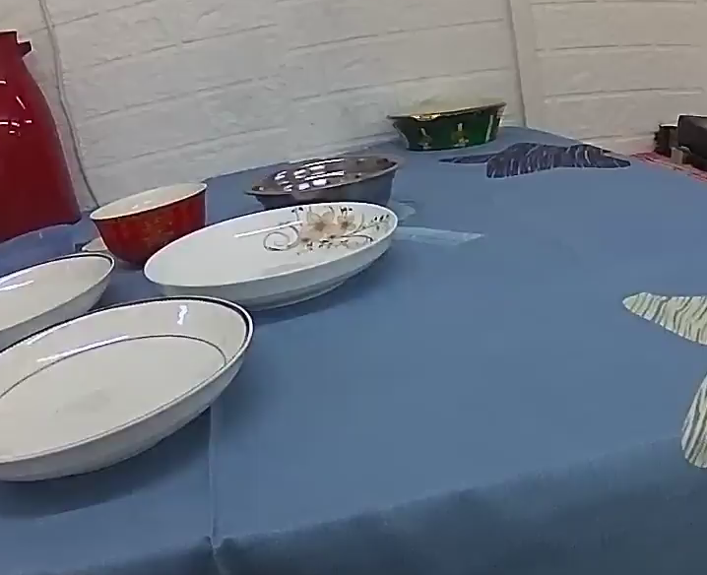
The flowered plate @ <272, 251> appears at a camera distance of 22.7 in.
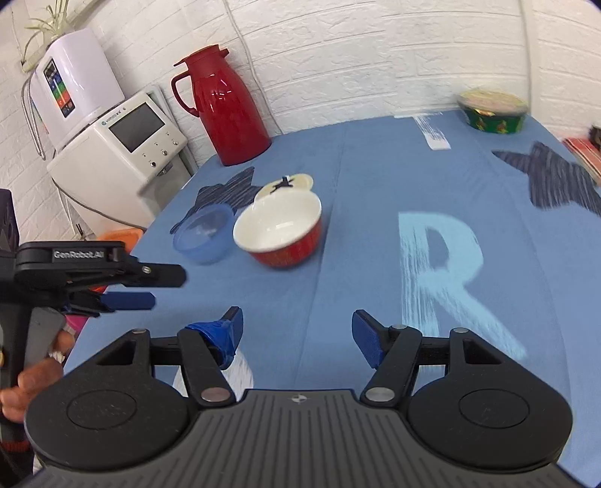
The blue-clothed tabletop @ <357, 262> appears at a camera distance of 12.2 in.
